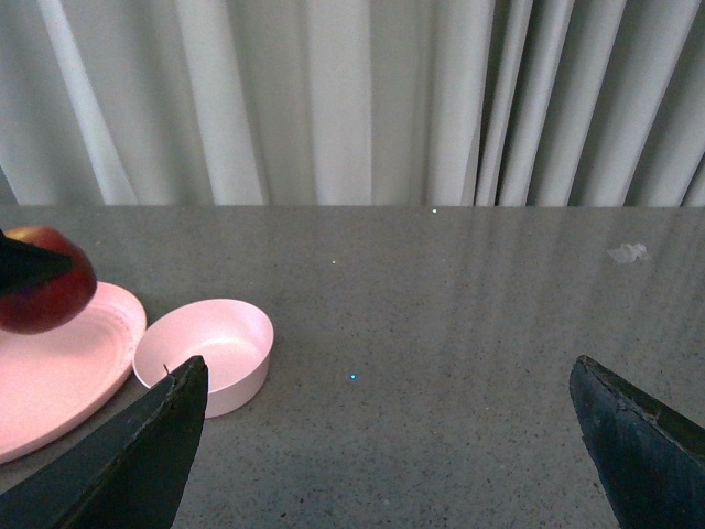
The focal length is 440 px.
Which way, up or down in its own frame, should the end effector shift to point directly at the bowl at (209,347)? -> down
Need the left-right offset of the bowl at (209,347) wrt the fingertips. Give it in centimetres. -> 15.0 cm to the left
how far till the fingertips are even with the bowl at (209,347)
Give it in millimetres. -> 260 mm
